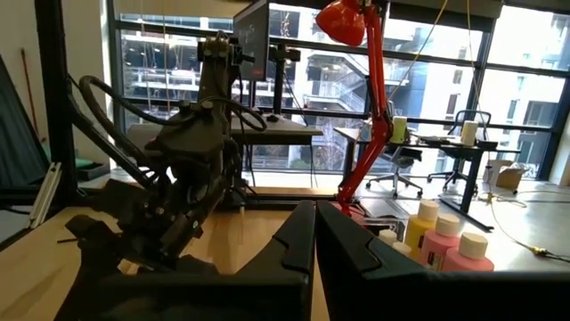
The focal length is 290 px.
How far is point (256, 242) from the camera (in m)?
0.602
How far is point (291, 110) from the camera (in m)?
3.537
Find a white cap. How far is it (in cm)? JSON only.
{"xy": [474, 242], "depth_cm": 32.3}
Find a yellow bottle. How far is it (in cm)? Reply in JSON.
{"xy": [422, 221], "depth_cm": 42.3}
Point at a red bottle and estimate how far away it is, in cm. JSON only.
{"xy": [440, 237], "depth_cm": 37.6}
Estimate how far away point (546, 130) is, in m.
4.105
